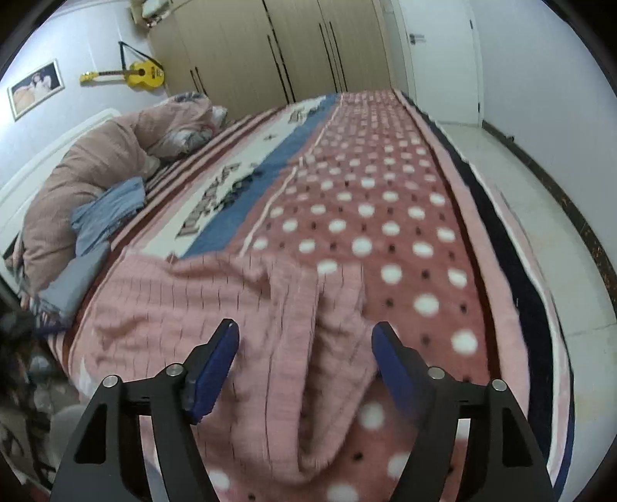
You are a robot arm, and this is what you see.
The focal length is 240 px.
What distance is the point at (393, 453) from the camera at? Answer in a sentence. The distance from the camera to the point at (393, 453) is 103 mm.
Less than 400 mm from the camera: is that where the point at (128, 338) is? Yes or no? Yes.
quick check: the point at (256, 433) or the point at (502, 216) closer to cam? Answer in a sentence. Between the point at (502, 216) and the point at (256, 433), the nearer to the camera turns out to be the point at (256, 433).
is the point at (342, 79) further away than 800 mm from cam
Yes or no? Yes.
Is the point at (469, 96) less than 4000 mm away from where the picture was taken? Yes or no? Yes.
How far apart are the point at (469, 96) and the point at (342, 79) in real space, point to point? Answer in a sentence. In the real scene, the point at (469, 96) and the point at (342, 79) are separated by 1479 mm, point to point.
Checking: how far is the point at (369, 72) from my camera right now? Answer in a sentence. From where the picture was taken, the point at (369, 72) is about 1367 mm away.
